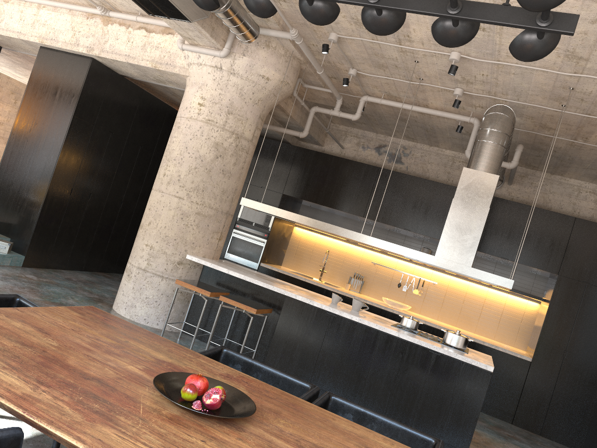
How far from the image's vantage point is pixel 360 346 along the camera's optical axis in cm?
525

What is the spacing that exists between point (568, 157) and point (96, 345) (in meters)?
6.98

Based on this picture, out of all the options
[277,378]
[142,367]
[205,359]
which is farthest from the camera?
[277,378]

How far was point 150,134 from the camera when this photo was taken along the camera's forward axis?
8.63 metres

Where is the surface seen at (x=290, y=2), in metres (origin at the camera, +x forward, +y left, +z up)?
(5.28, 0.08, 2.26)

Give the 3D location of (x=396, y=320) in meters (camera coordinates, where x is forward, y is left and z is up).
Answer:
(7.85, -1.49, -1.47)

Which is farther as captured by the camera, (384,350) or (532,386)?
(532,386)

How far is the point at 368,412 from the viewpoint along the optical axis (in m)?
2.88

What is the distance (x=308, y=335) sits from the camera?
17.8ft

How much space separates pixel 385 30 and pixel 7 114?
1642 cm

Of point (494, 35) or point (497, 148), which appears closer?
point (494, 35)

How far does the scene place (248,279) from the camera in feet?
18.9

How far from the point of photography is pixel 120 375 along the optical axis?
2138mm

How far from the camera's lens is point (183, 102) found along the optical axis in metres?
6.40

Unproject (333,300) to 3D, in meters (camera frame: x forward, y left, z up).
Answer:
(5.90, -0.40, -0.87)

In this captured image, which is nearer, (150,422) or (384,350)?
(150,422)

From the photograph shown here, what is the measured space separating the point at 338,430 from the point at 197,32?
15.2 feet

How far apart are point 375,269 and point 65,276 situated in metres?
4.99

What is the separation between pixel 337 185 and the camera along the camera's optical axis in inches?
333

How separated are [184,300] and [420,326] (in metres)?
3.57

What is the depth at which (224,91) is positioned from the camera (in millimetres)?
6179

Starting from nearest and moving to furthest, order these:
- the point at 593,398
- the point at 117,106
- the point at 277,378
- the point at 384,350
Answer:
the point at 277,378, the point at 384,350, the point at 593,398, the point at 117,106

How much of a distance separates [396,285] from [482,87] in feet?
13.3
